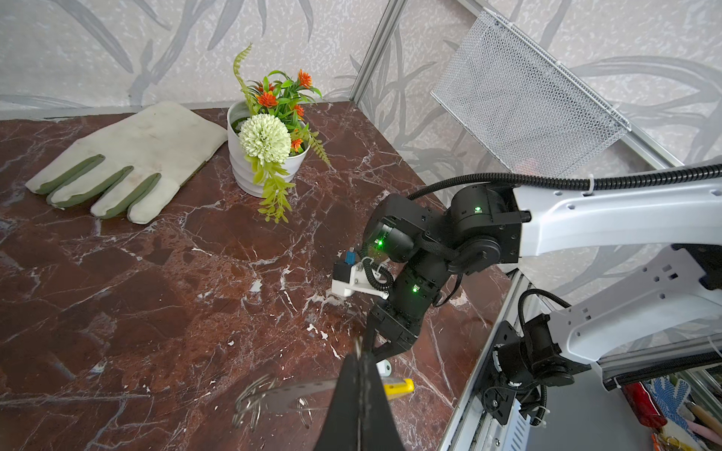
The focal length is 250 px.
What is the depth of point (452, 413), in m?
0.413
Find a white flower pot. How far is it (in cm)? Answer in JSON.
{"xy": [239, 110], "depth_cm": 41.2}
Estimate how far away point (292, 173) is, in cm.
44.1
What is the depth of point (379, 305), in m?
0.327
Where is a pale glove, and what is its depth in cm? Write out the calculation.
Location: (134, 160)
Edge pixels: (101, 129), (165, 204)
Size in pixels = sqrt((165 - 101)^2 + (204 - 129)^2) = 99 px
True size: about 15.3 cm
Distance = focal length * true size / size in pixels = 250 * 15.3 / 99 = 38.6 cm
